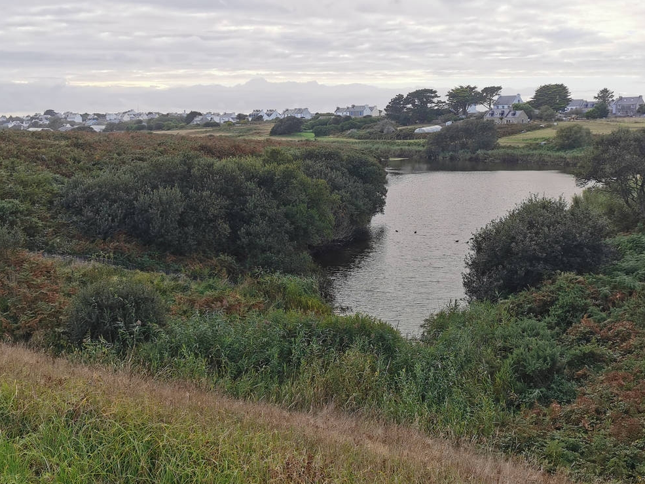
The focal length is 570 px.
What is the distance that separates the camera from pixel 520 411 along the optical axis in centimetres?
1119

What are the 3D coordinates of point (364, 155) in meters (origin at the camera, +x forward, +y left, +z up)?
(45.19, -3.39, 6.98)

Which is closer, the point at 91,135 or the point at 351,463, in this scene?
the point at 351,463

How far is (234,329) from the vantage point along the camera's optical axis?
13623 millimetres

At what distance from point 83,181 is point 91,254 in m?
5.25

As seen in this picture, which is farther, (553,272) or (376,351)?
(553,272)

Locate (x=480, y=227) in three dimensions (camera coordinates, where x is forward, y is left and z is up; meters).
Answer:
(36.21, -10.20, 0.94)

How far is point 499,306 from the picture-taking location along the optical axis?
18365 mm

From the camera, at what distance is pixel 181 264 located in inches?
926

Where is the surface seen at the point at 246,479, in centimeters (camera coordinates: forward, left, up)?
(509, 66, -207)

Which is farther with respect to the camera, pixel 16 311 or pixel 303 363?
pixel 16 311

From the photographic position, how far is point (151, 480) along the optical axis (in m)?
5.23

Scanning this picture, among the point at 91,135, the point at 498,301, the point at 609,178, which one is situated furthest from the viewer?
the point at 91,135

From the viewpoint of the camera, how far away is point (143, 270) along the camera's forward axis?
22.1 m

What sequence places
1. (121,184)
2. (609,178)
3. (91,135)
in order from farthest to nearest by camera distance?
(91,135) > (609,178) > (121,184)

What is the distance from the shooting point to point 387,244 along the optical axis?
33.9 m

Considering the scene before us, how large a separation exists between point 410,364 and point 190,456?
8.28 metres

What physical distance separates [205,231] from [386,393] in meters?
16.1

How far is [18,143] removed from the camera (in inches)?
1339

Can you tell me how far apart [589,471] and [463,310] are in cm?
1090

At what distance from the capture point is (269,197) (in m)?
27.0

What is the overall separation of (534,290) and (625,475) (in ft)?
36.1

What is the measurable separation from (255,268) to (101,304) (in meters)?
11.0
